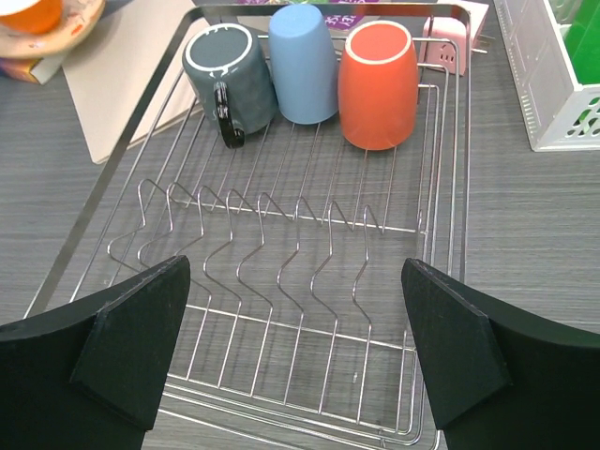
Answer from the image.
The distance from the camera to the chrome dish rack is 15.7 in.
For the mug at (226, 67), the width is 3.2 in.
The longest measurement of the orange cup at (378, 88) is around 4.8 in.
A gripper closing on the orange cup at (378, 88) needs an opening of about 2.9 in.
